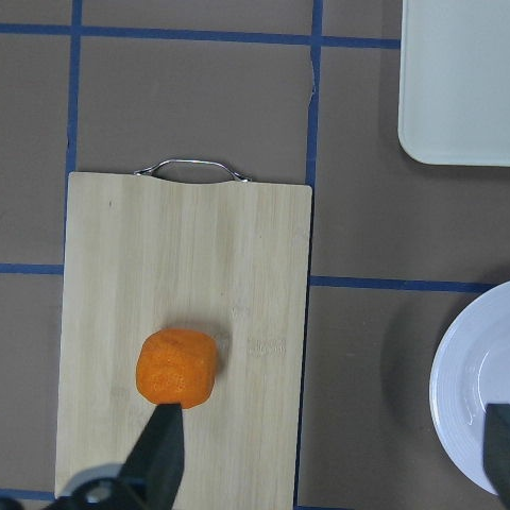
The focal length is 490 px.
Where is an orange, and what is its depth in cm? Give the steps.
Pixel: (177, 367)
Edges: (138, 361), (216, 373)
Span in pixels = √((216 - 138)² + (373 - 361)²) = 79 px
True span ≈ 7.1 cm
Depth = focal length × true span / span in pixels = 490 × 7.1 / 79 = 44.0 cm
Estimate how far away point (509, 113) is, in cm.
48.8
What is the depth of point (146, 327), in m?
0.493
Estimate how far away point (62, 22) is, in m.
0.494
